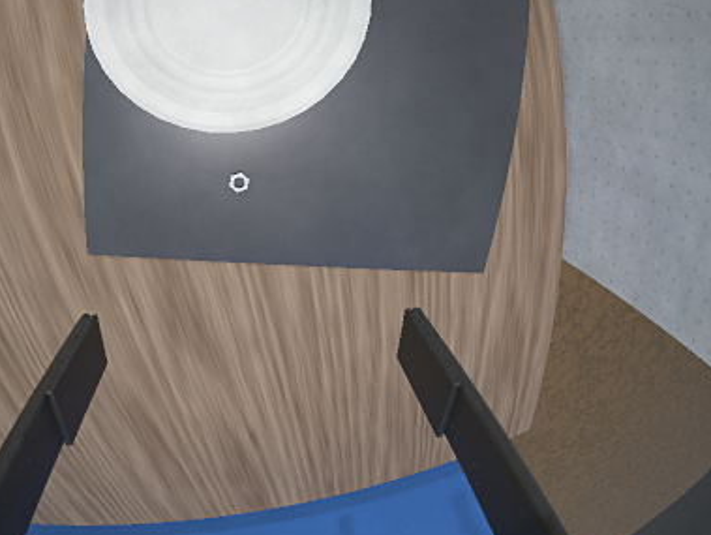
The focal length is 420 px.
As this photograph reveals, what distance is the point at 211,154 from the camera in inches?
8.30

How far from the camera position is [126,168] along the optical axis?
0.199 meters

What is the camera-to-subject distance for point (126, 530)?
41.1 centimetres

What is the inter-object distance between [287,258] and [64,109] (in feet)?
0.515

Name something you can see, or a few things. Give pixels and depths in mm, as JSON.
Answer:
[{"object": "plate", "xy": [227, 0], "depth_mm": 176}, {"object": "nut", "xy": [242, 186], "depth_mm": 219}]

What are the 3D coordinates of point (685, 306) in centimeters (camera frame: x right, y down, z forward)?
(46.4, 5.8, 46.4)

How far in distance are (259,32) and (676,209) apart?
1.809 ft

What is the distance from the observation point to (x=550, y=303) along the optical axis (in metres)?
0.332

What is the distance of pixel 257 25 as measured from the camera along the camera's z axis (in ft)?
0.610

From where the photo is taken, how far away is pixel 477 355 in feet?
1.084

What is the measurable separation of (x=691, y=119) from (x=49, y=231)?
0.650 m

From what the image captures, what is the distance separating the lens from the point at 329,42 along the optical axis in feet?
0.625

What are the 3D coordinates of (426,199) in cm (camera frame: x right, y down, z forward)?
(4.5, -4.1, 25.8)

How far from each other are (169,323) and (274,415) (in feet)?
0.361

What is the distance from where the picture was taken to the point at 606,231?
0.602 metres
